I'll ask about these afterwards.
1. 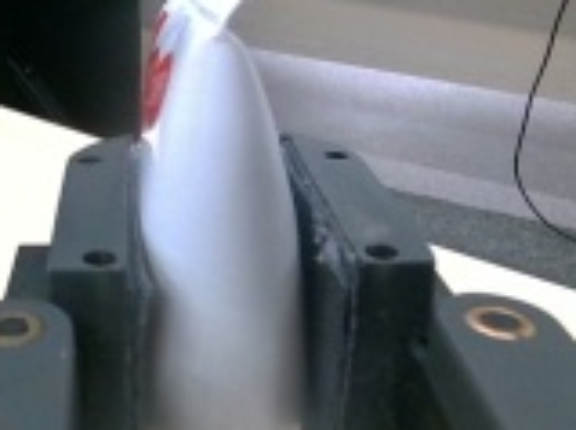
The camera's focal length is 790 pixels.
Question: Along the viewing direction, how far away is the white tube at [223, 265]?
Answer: 8.3 centimeters

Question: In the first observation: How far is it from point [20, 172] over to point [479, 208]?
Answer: 127.3 centimeters

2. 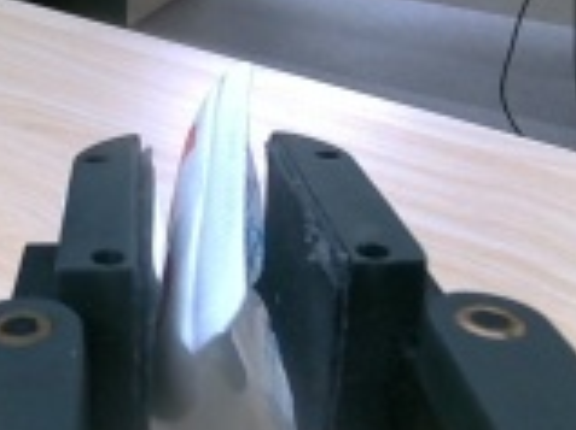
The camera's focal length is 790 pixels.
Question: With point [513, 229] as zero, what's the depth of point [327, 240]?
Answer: -24.8 centimeters

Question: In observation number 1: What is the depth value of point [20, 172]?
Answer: 47.4 centimeters

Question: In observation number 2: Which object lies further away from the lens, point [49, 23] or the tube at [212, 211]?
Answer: Point [49, 23]

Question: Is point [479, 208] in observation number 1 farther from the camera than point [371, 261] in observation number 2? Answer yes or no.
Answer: Yes

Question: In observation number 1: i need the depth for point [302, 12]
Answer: 151.7 centimeters

